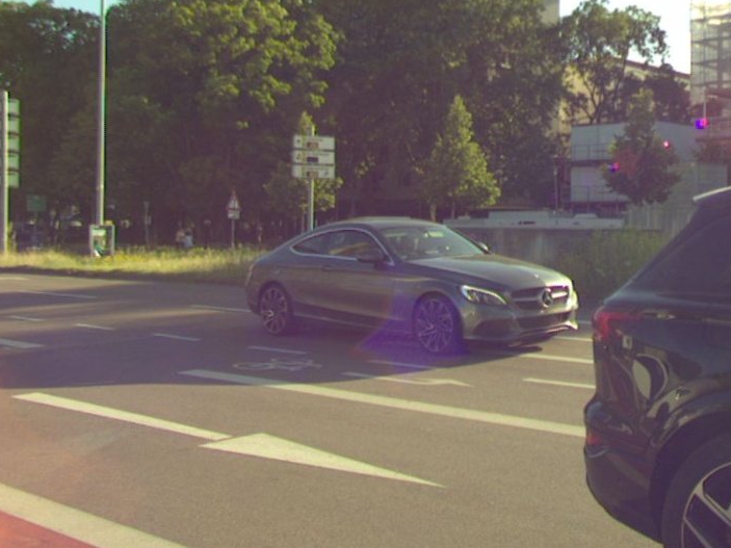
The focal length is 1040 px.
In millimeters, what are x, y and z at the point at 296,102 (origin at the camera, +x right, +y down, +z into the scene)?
(-4248, -10553, 66154)

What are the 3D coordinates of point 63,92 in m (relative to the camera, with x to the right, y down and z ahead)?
(-21.41, -12.83, 77.50)

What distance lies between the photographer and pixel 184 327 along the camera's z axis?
14725mm

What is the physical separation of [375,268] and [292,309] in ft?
4.87

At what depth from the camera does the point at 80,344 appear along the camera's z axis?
1302 centimetres

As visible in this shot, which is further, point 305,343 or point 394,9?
point 394,9

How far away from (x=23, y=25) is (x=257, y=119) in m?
23.5

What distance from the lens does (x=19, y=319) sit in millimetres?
16486

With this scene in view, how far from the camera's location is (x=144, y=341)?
13.1 m

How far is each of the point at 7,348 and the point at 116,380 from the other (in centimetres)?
330

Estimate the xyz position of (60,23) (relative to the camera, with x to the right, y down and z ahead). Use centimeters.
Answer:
(-2236, -1818, 7977)

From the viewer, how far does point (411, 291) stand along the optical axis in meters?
11.0

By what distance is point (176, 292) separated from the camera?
2143 cm

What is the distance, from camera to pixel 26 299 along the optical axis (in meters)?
20.6

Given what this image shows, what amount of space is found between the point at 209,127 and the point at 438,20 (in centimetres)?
2336

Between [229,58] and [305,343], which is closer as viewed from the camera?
[305,343]

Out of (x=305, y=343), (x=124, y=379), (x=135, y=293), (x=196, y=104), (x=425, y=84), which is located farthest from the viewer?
(x=425, y=84)

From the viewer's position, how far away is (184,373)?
1033cm

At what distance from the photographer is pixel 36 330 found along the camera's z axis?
48.7ft

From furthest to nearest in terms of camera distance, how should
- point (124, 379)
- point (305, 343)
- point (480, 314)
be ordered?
point (305, 343) > point (480, 314) > point (124, 379)

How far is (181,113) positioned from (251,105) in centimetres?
455

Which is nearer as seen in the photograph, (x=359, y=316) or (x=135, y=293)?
(x=359, y=316)

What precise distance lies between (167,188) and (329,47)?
557 inches
